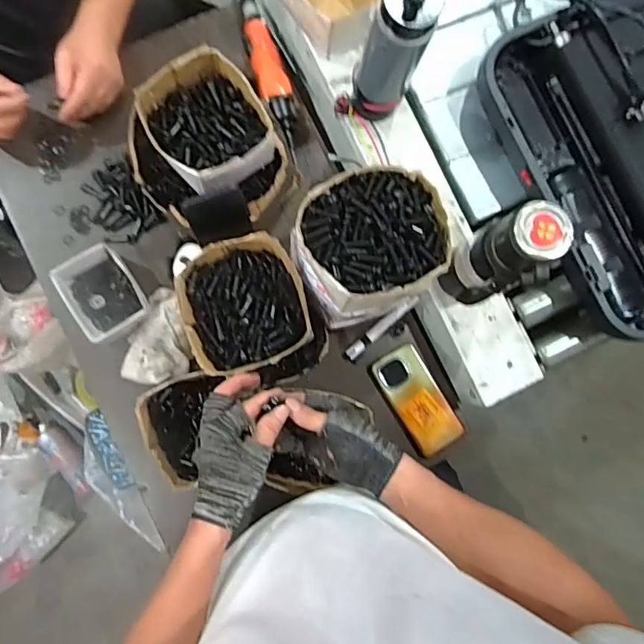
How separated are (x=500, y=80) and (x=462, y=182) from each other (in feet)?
0.511

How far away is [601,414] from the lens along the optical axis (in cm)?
161.6

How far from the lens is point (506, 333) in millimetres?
768

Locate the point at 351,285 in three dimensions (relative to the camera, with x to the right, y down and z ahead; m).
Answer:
(0.032, -0.039, 0.552)

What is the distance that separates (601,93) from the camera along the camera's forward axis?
2.450 feet

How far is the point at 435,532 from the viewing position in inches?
21.19

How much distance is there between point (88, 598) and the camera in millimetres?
1345

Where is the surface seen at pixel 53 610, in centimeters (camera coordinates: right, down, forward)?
(-68.7, 73.8, 131.2)

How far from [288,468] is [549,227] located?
483 mm

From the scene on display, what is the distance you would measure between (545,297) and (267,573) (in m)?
0.560

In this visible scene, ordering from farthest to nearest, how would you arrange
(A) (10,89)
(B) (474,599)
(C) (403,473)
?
(A) (10,89) > (C) (403,473) > (B) (474,599)

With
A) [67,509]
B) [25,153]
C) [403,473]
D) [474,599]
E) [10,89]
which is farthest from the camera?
[67,509]

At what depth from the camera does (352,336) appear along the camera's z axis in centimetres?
79.5

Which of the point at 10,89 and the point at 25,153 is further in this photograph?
the point at 25,153

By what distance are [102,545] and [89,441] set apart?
49.2 cm

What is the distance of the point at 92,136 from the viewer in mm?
801

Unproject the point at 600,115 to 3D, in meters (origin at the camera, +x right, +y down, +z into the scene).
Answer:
(0.411, -0.305, 0.757)

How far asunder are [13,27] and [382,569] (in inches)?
37.55

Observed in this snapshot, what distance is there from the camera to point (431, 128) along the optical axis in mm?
792

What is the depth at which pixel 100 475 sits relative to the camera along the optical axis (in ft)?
3.448

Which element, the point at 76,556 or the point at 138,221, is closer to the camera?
the point at 138,221

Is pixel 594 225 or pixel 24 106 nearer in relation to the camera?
pixel 24 106

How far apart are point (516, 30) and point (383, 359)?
1.682 ft
